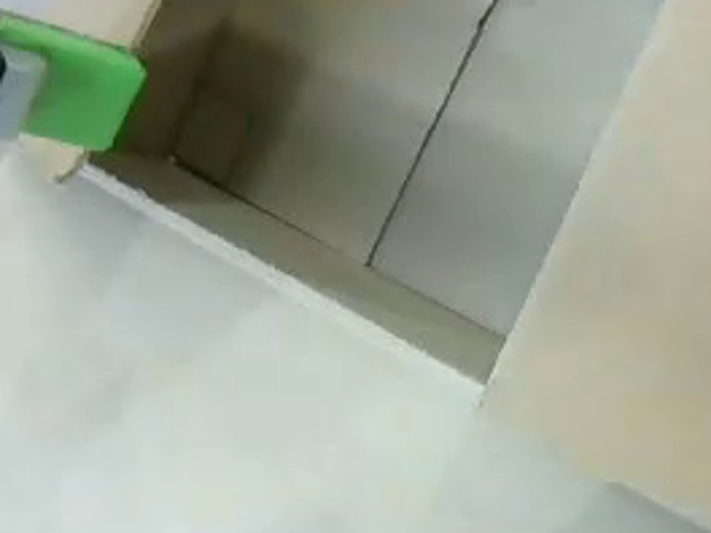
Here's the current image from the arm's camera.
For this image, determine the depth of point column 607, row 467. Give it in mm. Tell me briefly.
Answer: The distance from the camera to point column 607, row 467 is 215 mm.
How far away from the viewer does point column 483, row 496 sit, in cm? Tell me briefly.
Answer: The z-distance from the camera to point column 483, row 496 is 25.6 cm.
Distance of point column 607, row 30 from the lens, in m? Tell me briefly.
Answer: Point column 607, row 30 lies at roughly 0.357 m from the camera.
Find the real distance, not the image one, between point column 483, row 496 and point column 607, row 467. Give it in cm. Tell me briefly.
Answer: Straight-line distance, point column 483, row 496 to point column 607, row 467: 5.0 cm.
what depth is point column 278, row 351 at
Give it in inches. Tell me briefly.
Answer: The range from the camera to point column 278, row 351 is 11.6 in.
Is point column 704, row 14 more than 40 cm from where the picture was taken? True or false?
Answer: false
